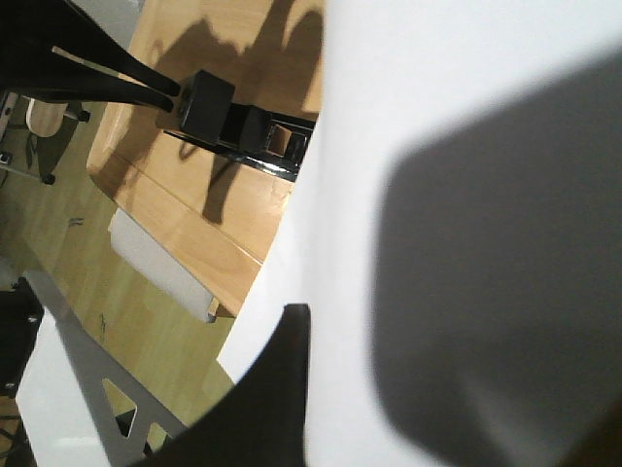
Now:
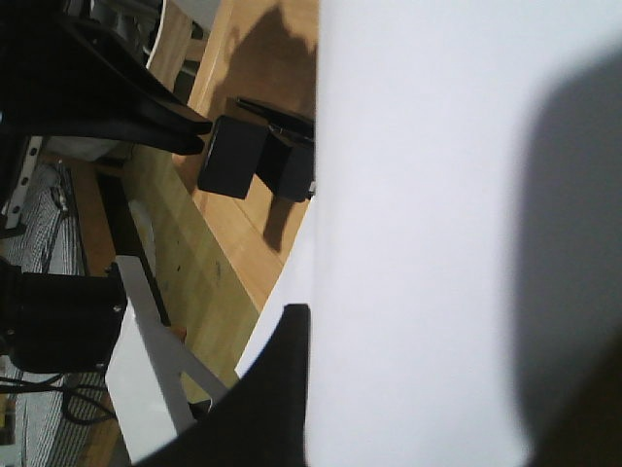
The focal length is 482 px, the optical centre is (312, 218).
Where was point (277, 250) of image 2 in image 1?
[219, 223]
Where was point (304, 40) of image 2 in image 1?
[234, 44]
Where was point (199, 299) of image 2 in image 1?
hidden
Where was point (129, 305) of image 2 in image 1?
[47, 313]
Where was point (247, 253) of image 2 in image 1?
[186, 233]
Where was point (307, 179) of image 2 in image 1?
[264, 132]
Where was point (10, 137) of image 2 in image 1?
out of view
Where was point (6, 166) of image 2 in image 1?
out of view
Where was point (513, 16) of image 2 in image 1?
out of view
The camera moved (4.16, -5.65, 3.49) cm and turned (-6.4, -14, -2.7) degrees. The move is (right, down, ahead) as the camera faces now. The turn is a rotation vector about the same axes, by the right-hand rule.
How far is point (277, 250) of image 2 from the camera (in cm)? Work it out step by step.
Match in image 1: (219, 223)
Lens distortion: small
With the camera's turn undone = (219, 223) rotated by (6.4, 14, 2.7) degrees = (339, 168)
Disparity in y = 168 - 250 = -82 px
Pixels from centre = 168 - 218 = -50 px
Depth = (focal length * move down - pixels from centre * move ahead) / disparity = (482 * (-5.65) - (-50) * 3.49) / (-82) = (-2723.3 - (-174.5)) / (-82) = -2548.8 / (-82) = 31.1 cm
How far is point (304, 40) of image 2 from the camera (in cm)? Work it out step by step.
Match in image 1: (234, 44)
Lens distortion: small
With the camera's turn undone = (234, 44) rotated by (6.4, 14, 2.7) degrees = (362, -19)
Disparity in y = -19 - 40 = -59 px
Pixels from centre = -19 - 218 = -237 px
Depth = (focal length * move down - pixels from centre * move ahead) / disparity = (482 * (-5.65) - (-237) * 3.49) / (-59) = (-2723.3 - (-827.13)) / (-59) = -1896.17 / (-59) = 32.1 cm
